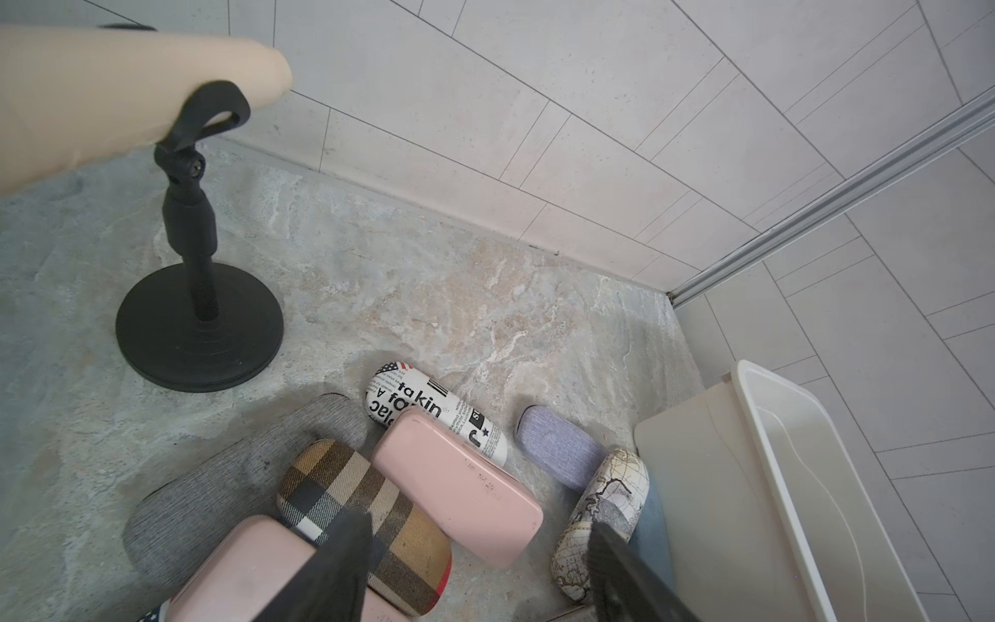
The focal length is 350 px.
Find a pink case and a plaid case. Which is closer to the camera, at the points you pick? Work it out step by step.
Pink case: at (482, 506), depth ≈ 31.0 cm
Plaid case: at (329, 480), depth ≈ 24.6 cm
Compare the depths: 24.6 < 31.0
Closer to the camera: plaid case
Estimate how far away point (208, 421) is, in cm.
27.4
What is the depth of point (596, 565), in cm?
8.6
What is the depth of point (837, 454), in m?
0.467
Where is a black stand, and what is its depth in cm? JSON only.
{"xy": [198, 325], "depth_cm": 28.5}
